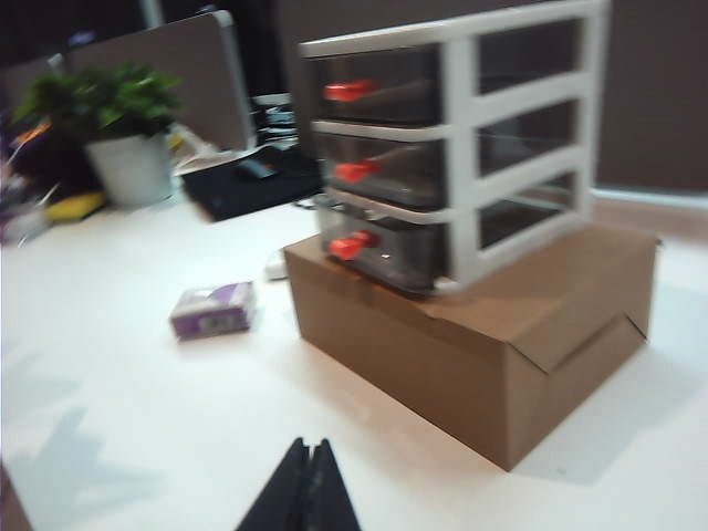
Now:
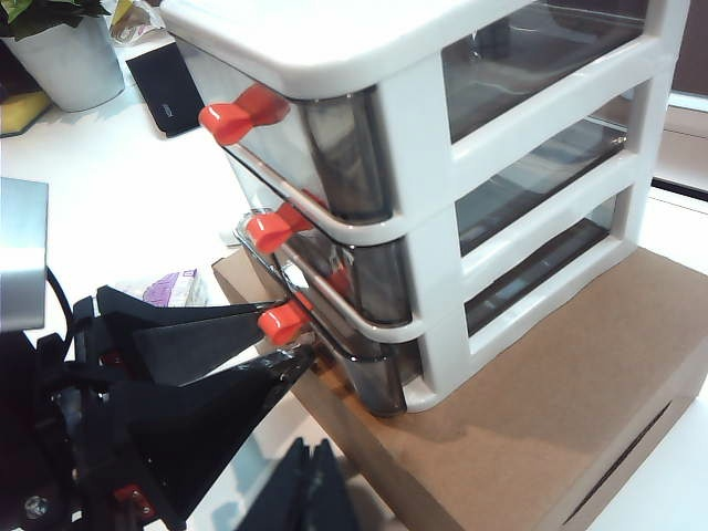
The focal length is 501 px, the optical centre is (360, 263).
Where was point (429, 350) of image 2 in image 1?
[454, 239]
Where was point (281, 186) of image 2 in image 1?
[370, 131]
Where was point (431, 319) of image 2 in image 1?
[457, 211]
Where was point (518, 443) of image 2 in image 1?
[514, 302]
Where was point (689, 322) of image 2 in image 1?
[624, 251]
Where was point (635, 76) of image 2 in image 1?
[570, 92]
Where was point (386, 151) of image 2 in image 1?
[441, 79]
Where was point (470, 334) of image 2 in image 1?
[479, 250]
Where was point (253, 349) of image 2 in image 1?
[299, 330]
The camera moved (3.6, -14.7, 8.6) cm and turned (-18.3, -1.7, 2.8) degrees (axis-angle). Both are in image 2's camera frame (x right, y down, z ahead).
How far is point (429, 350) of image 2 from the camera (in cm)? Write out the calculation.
Match in image 1: (454, 239)
Lens distortion: small
Corrected for the turn = (454, 239) rotated by (18.3, 1.7, -2.8) degrees = (471, 64)
Disparity in y = 64 - 350 = -286 px
Pixels from centre = 64 - 263 = -199 px
Depth = (focal length * move down - pixels from centre * move ahead) / disparity = (501 * (-14.7) - (-199) * 8.6) / (-286) = (-7364.7 - (-1711.4)) / (-286) = -5653.3 / (-286) = 19.8 cm
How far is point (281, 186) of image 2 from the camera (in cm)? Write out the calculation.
Match in image 1: (370, 131)
Lens distortion: small
Corrected for the turn = (370, 131) rotated by (18.3, 1.7, -2.8) degrees = (376, -64)
Disparity in y = -64 - 186 = -250 px
Pixels from centre = -64 - 263 = -327 px
Depth = (focal length * move down - pixels from centre * move ahead) / disparity = (501 * (-14.7) - (-327) * 8.6) / (-250) = (-7364.7 - (-2812.2)) / (-250) = -4552.5 / (-250) = 18.2 cm
